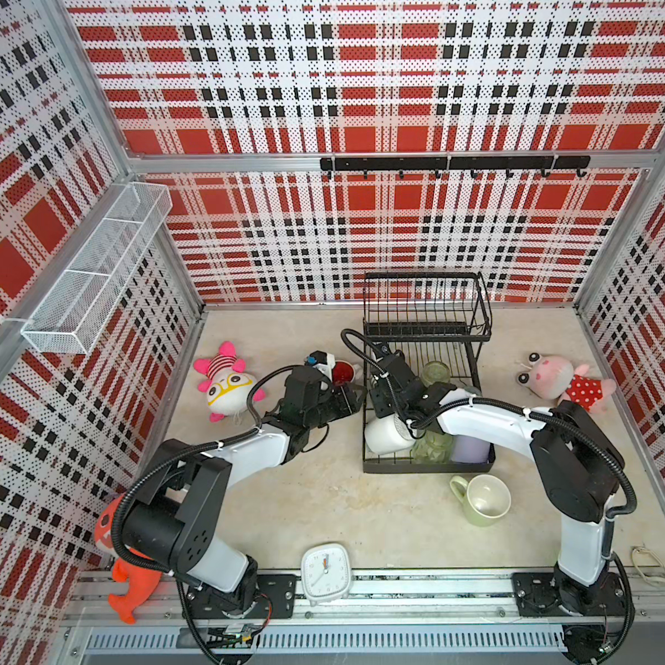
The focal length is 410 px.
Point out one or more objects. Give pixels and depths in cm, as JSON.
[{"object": "white square alarm clock", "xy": [325, 569], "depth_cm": 75.4}, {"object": "beige rubber band loop", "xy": [664, 581], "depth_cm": 73.9}]
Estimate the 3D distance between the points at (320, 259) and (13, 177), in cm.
67.1
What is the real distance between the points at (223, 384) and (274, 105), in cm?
62.2
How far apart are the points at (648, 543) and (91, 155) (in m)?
1.377
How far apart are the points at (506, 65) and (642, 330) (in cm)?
68.9
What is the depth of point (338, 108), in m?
0.839
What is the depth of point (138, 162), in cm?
89.6
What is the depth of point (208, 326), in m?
1.210
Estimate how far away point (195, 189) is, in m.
0.984
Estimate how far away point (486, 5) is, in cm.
71.3
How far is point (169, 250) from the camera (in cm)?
108.6
